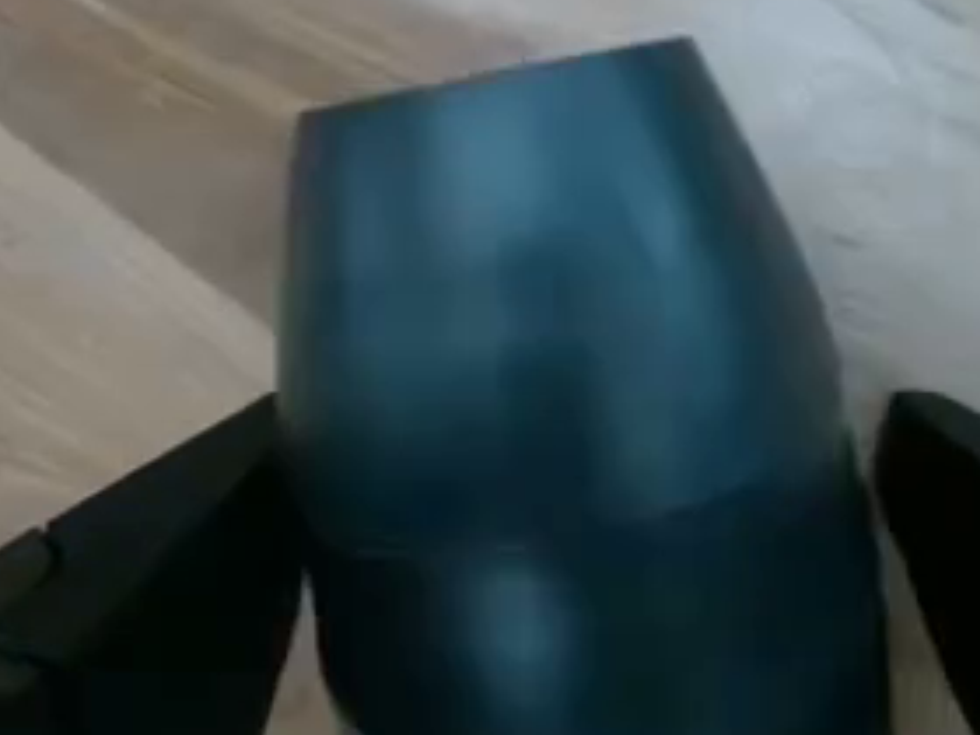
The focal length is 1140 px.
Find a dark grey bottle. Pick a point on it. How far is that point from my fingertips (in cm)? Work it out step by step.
Where the fingertips would meet: pixel (608, 439), depth ~ 10.9 cm
Dark grey bottle: pixel (572, 460), depth ~ 7.8 cm
Ahead = object depth - fingertip depth = 7.8 - 10.9 = -3.1 cm
Right of the fingertips ~ -0.5 cm
Down from the fingertips ~ -0.4 cm
Distance = sqrt(ahead**2 + right**2 + down**2) = sqrt((-3.1)**2 + (-0.5)**2 + (-0.4)**2) = 3.2 cm
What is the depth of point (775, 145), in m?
0.108
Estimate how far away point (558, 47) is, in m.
0.111
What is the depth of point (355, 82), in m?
0.115
